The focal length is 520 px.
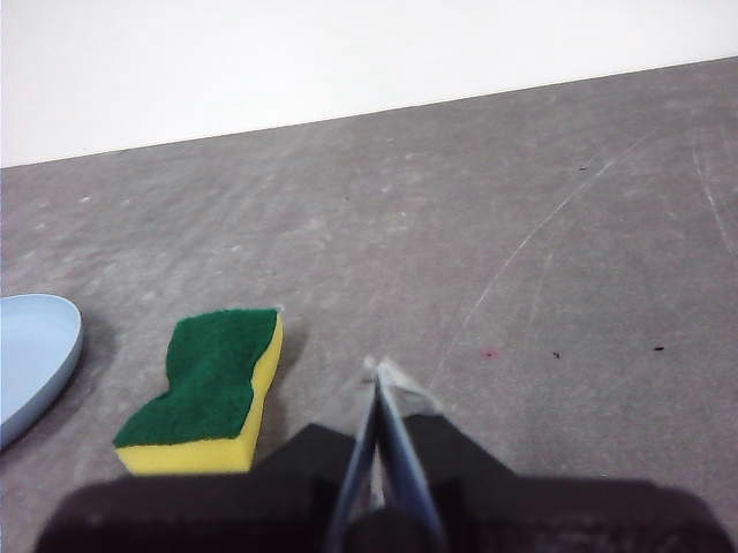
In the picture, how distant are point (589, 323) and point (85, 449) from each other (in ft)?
1.001

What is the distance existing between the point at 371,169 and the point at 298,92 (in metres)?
0.258

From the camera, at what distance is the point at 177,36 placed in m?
0.734

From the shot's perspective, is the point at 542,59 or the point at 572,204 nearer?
the point at 572,204

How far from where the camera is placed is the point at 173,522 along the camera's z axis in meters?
0.053

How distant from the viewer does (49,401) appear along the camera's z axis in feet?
1.065

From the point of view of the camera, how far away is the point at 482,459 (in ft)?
0.280

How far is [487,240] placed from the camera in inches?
16.12

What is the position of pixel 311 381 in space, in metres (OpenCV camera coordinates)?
(-0.040, 0.065, 0.315)

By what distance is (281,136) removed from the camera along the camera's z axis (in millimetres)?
755

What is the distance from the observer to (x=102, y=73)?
77.5 cm

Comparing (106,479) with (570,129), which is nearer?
(106,479)

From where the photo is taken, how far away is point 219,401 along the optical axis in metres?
0.269

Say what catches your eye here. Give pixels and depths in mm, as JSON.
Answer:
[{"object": "plate", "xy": [35, 363], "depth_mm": 378}, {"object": "cloth", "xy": [210, 391], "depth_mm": 275}]

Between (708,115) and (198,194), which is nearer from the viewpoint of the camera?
(708,115)

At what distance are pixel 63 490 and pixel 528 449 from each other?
245 mm

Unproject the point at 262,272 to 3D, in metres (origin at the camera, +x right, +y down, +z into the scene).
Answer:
(-0.097, -0.002, 0.435)

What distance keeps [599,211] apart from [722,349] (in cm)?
16.6
